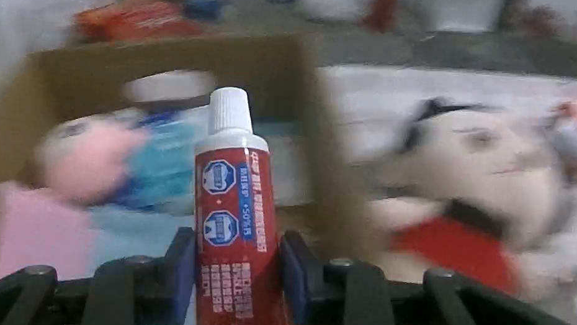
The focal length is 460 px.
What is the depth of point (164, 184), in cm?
37.2
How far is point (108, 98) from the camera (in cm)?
45.9
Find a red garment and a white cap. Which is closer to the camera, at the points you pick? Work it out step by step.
Red garment: pixel (455, 251), depth ≈ 26.2 cm
White cap: pixel (230, 111), depth ≈ 16.0 cm
Comparison: 16.0 < 26.2
Answer: white cap
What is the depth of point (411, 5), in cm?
168.3
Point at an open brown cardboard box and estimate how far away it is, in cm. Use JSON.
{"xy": [321, 106], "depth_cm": 35.9}
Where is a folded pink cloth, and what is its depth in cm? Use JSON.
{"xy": [39, 237], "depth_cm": 31.5}
